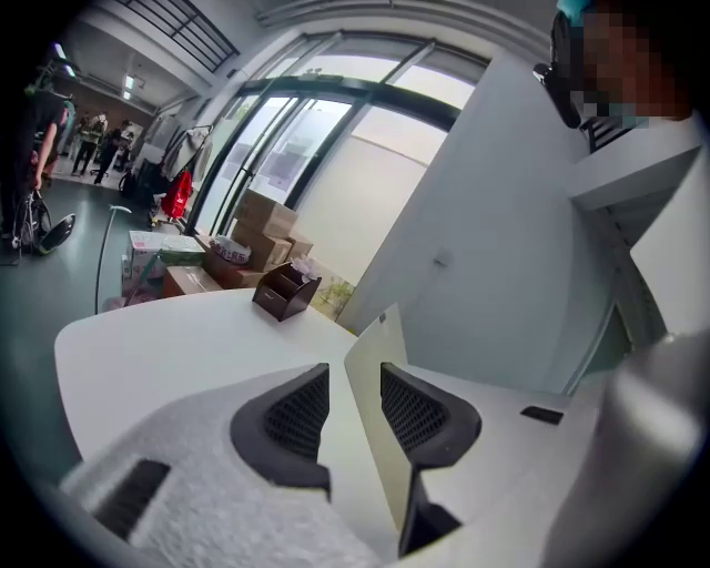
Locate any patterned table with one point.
not in the image
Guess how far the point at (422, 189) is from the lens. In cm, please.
approximately 93.5 cm
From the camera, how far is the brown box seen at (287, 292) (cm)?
approximately 41.5 cm
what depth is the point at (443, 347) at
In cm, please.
approximately 97.4 cm
